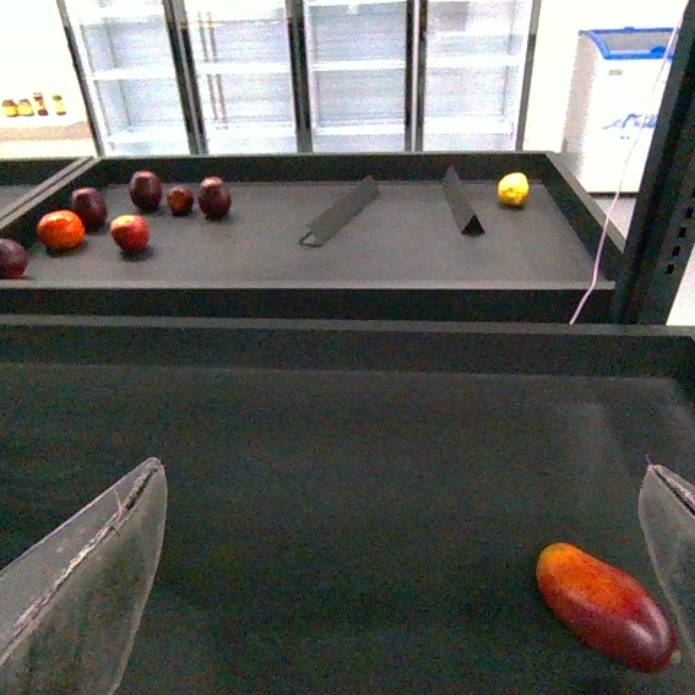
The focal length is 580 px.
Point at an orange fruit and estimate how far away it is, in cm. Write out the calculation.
Location: (61, 228)
Opposite edges: (61, 210), (61, 254)
Apparent size = 254 - 210 = 44 px
Real size ≈ 9.1 cm
Distance from the camera = focal length × real size / apparent size = 580 × 9.1 / 44 = 120.0 cm
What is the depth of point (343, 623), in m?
0.508
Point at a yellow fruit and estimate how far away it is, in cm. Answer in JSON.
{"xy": [514, 187], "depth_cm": 127.6}
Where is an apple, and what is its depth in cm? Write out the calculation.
Location: (129, 230)
Opposite edges: (110, 233), (148, 233)
Apparent size = 148 - 110 = 38 px
Real size ≈ 7.5 cm
Distance from the camera = focal length × real size / apparent size = 580 × 7.5 / 38 = 114.5 cm
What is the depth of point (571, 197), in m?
1.212
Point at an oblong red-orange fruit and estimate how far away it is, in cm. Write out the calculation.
Location: (604, 603)
Opposite edges: (586, 644), (623, 572)
Apparent size = √((623 - 586)² + (644 - 572)²) = 81 px
Real size ≈ 6.7 cm
Distance from the camera = focal length × real size / apparent size = 580 × 6.7 / 81 = 48.0 cm
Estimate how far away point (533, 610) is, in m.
0.505
